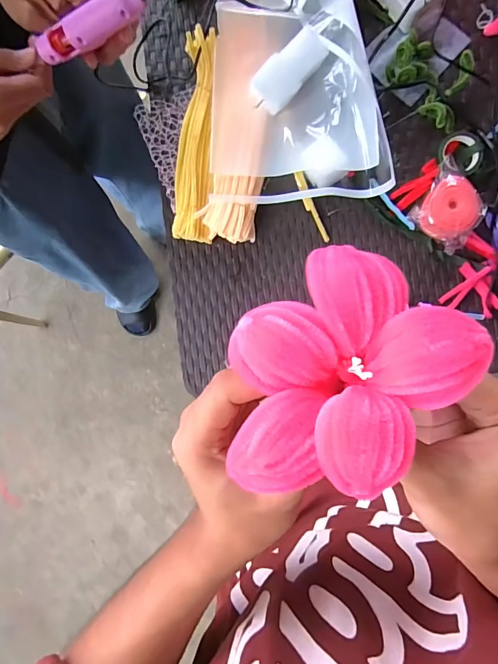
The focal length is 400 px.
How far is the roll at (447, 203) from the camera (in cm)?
53.9
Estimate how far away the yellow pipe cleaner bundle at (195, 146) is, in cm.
59.3
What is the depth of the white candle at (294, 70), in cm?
51.6
